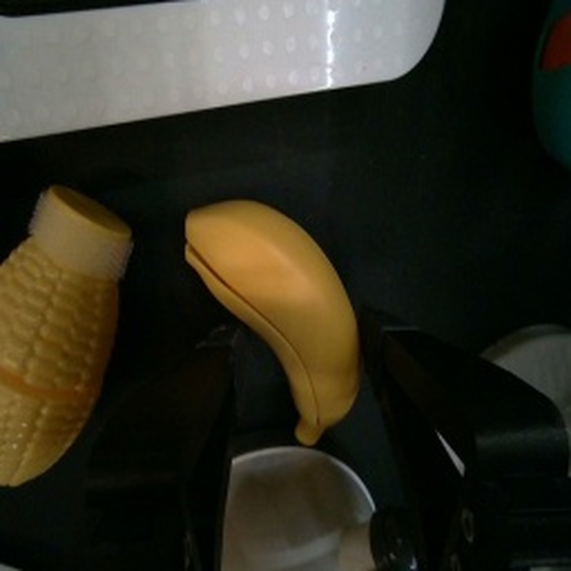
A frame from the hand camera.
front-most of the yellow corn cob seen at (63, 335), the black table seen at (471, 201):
The yellow corn cob.
